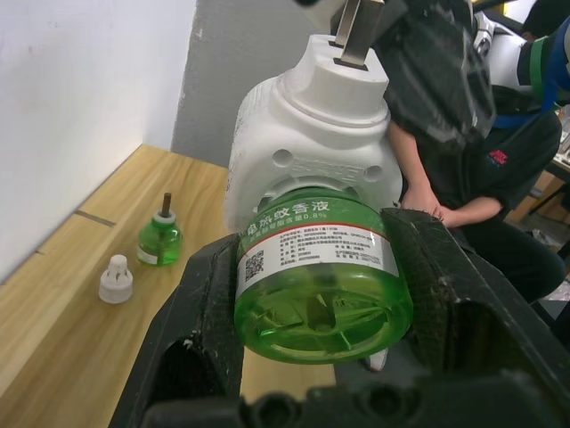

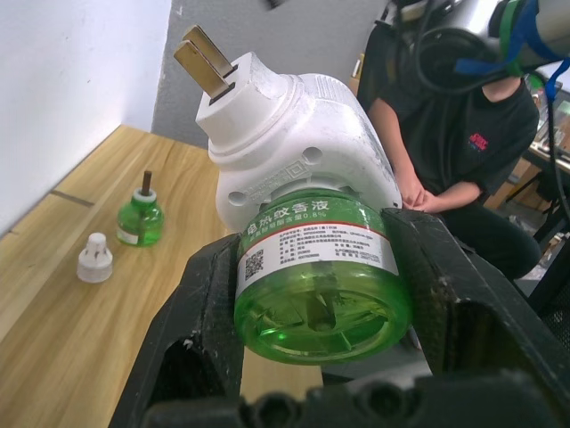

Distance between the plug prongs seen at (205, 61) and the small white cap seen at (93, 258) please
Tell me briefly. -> It comes to 0.225 metres.
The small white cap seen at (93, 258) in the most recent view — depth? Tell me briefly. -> Roughly 0.269 metres from the viewpoint.
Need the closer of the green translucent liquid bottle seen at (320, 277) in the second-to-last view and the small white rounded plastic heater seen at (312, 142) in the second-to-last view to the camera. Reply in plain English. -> The green translucent liquid bottle, by the look of it.
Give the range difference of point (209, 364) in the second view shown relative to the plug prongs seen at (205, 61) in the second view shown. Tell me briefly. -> Just about -0.038 metres.
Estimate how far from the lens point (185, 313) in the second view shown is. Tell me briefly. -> I'd estimate 0.066 metres.
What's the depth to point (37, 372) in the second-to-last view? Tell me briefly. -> Somewhere near 0.225 metres.
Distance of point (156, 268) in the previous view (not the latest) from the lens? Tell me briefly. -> Close to 0.336 metres.
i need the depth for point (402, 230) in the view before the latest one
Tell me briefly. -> Looks like 0.081 metres.
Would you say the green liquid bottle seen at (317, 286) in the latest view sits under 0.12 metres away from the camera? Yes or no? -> Yes.
